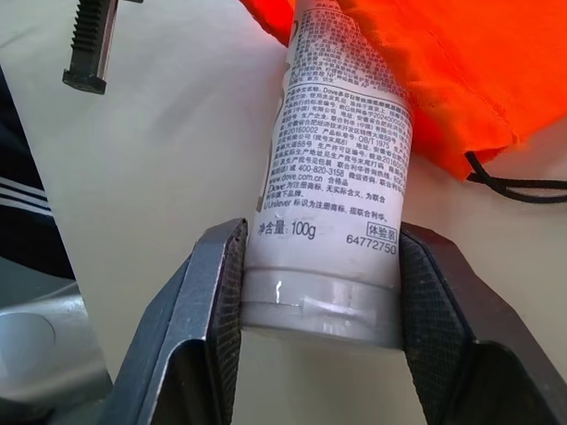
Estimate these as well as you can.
[INFO] est. distance the spot at (406, 92) to the small white printed plastic tube at (335, 211): 0.04 m
[INFO] est. distance the spot at (368, 86) to the spot at (12, 376): 0.31 m
[INFO] est. distance the spot at (302, 196) to the spot at (353, 78): 0.04 m
[INFO] est. distance the spot at (365, 233) to the spot at (298, 369): 0.03 m
